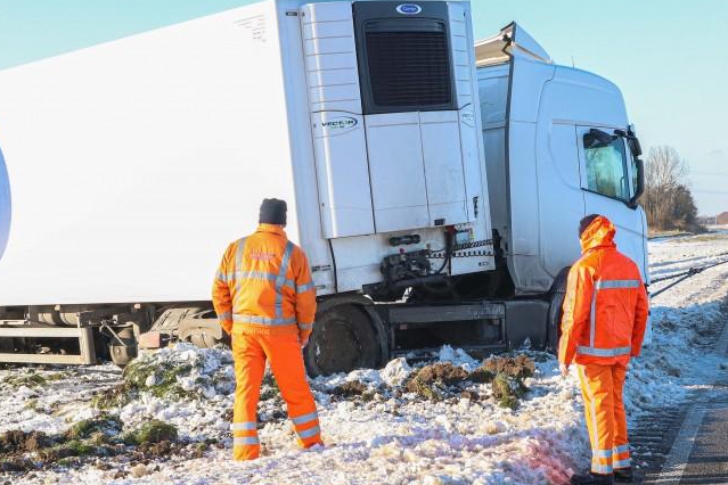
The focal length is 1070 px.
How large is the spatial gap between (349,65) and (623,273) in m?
4.24

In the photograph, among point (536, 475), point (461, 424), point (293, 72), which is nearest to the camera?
point (536, 475)

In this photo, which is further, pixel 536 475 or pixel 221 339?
pixel 221 339

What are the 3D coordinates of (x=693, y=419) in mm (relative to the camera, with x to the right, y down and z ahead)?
(2911, 1562, 9256)

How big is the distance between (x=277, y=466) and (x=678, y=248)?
197 feet

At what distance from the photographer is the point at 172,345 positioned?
11.4 m

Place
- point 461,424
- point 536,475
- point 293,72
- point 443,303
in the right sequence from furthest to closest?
1. point 443,303
2. point 293,72
3. point 461,424
4. point 536,475

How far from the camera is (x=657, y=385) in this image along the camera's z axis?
1074cm

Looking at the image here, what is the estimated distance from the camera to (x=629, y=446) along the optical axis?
7.36 m

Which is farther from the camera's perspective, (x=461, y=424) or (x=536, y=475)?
(x=461, y=424)

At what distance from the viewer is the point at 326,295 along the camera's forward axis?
10519 millimetres

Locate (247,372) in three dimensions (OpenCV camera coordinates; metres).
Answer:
(-0.84, 0.95, 7.79)

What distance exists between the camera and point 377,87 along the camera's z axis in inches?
423

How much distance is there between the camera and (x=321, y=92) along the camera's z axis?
10.3m

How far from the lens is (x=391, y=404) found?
31.5 feet

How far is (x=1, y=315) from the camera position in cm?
1434

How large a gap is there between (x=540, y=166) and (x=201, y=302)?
14.3 feet

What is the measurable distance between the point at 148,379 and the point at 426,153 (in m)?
3.61

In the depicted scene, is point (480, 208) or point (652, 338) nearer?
point (480, 208)

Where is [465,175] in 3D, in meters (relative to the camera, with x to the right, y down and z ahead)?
(1.09, -0.71, 11.48)

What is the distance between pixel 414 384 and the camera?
10125 mm

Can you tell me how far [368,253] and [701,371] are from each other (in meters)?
4.38

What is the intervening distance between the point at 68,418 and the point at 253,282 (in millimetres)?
3287
